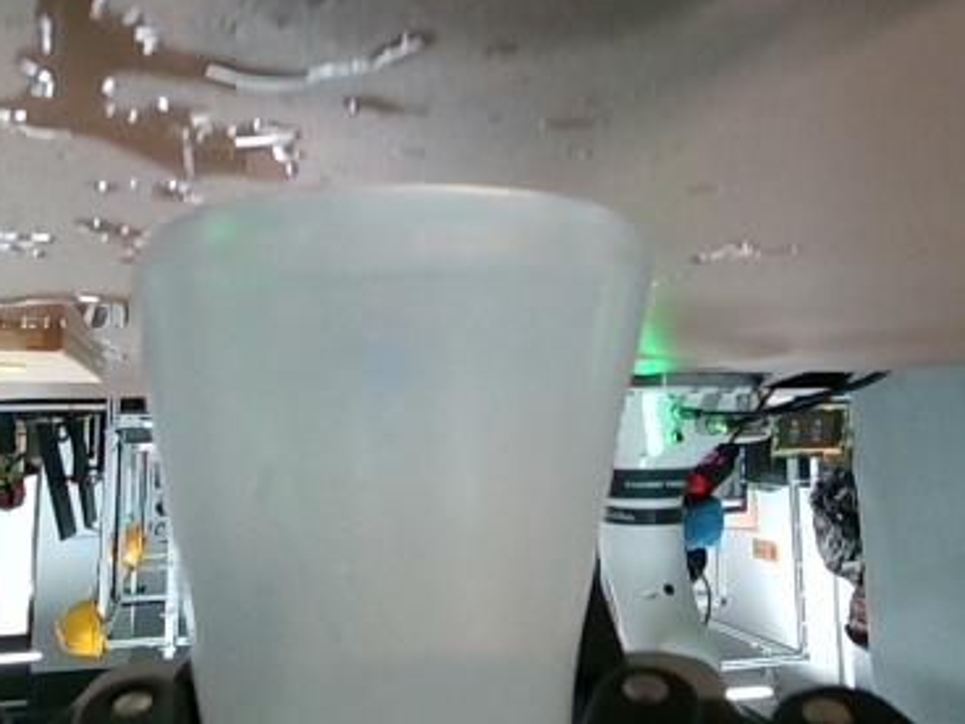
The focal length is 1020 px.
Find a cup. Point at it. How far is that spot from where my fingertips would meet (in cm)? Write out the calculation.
Where the fingertips would meet: at (427, 596), depth ≈ 16.4 cm
Cup: at (392, 368), depth ≈ 10.8 cm
Forward = object depth - fingertip depth = 10.8 - 16.4 = -5.6 cm
Right of the fingertips ≈ 0.0 cm
Down from the fingertips ≈ -4.5 cm
Straight-line distance = √(forward² + right² + down²) = √((-5.6)² + 0.0² + (-4.5)²) = 7.2 cm
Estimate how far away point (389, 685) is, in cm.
10.7
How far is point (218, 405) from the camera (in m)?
0.115
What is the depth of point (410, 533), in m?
0.108
